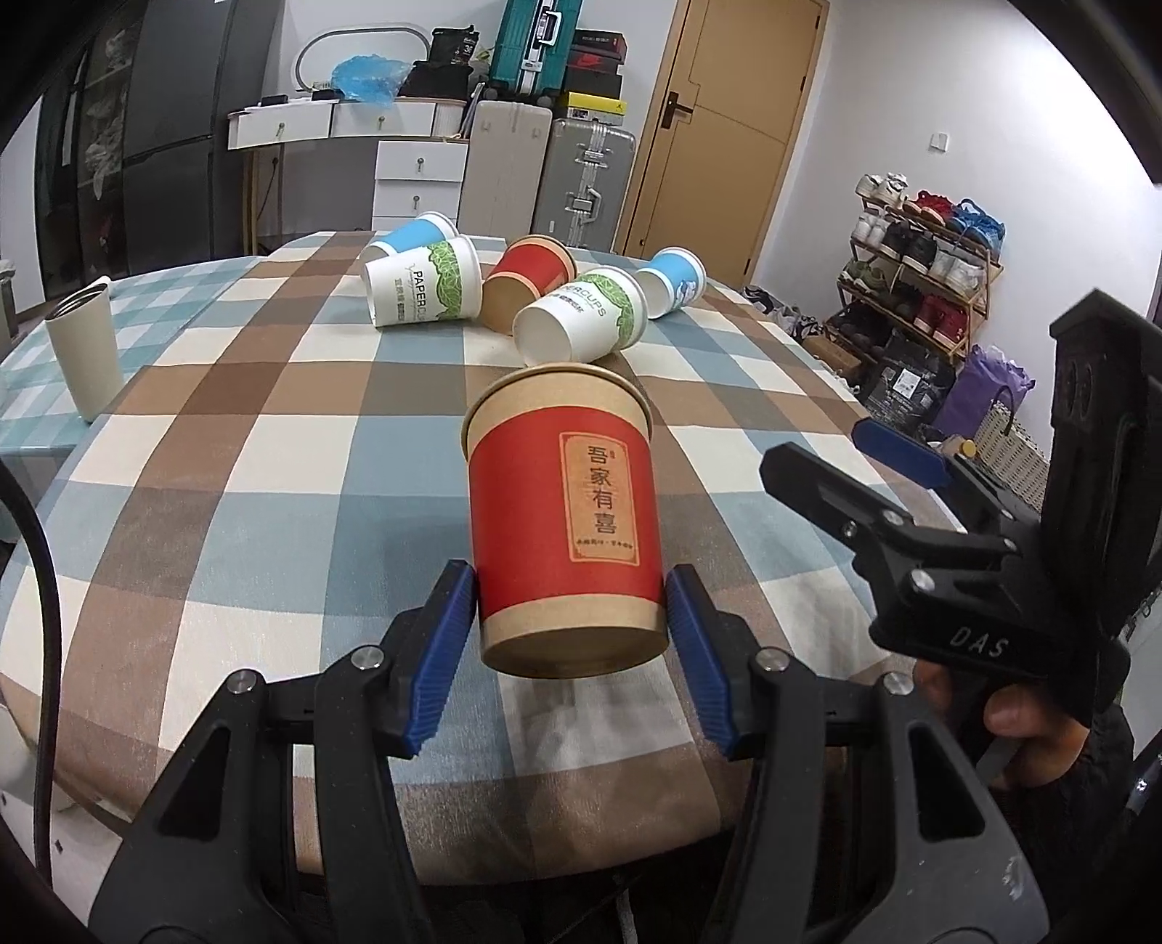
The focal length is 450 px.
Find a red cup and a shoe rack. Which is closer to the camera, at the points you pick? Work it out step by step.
Red cup: pixel (566, 545), depth ≈ 11.0 cm
Shoe rack: pixel (926, 283), depth ≈ 147.0 cm
Comparison: 11.0 < 147.0
Closer: red cup
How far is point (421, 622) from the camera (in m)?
0.089
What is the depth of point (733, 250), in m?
2.587
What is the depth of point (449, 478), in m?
0.239
